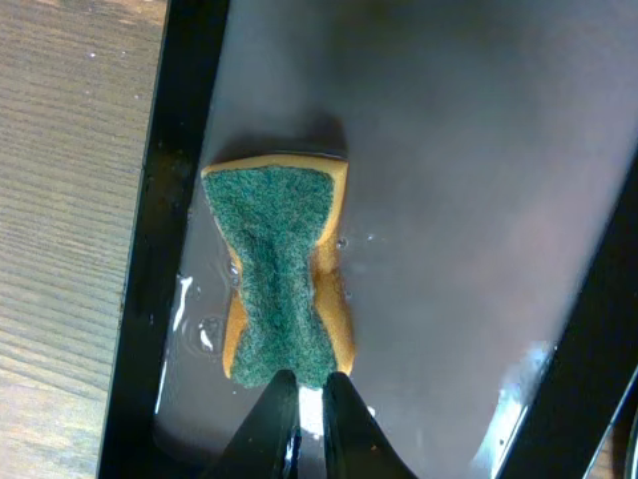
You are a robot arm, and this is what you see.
[INFO] distance between the spot at pixel <237, 101> and the sponge seen at <279, 288> (inches): 3.1
[INFO] measured depth of the sponge seen at <279, 288> (inches): 6.3
[INFO] the spot at pixel <237, 101> z distance from camera (inches): 6.9
